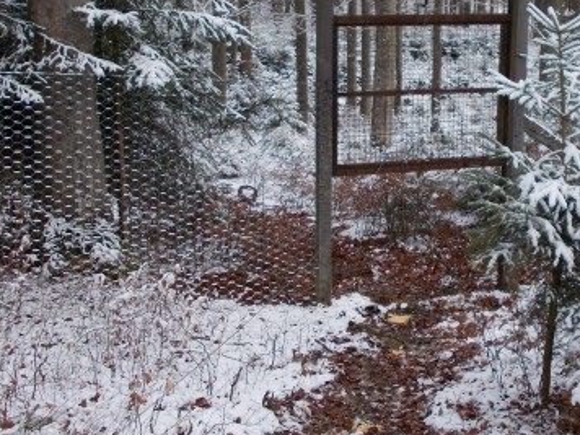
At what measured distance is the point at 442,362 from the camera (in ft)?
17.5

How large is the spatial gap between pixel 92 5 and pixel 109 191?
1.61 meters

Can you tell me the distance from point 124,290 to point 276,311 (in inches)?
51.8

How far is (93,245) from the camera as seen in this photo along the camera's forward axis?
19.6 feet

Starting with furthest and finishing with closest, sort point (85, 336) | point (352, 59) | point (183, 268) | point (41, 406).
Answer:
1. point (352, 59)
2. point (183, 268)
3. point (85, 336)
4. point (41, 406)

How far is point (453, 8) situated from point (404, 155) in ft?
39.3

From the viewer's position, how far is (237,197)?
7.88m

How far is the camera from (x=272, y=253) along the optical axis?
6820mm

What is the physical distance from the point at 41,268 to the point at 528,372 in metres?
3.68

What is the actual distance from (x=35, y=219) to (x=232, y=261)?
5.31 feet

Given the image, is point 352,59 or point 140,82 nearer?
point 140,82

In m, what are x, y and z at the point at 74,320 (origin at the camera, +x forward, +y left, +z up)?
(5.56, 1.50, -0.70)

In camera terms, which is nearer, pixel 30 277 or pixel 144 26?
pixel 30 277

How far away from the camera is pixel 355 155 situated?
21.1 feet

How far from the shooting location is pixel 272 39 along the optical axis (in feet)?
66.6

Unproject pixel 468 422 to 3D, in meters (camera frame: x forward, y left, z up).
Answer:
(4.40, -1.09, -1.24)

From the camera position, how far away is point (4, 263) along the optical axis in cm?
586

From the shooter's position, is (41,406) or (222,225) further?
(222,225)

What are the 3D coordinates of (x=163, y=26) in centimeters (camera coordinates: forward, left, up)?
(690, 119, 182)

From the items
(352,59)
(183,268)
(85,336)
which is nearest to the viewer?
(85,336)

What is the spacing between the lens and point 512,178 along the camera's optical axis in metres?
4.47

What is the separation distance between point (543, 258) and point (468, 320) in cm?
224

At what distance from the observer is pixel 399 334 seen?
592cm
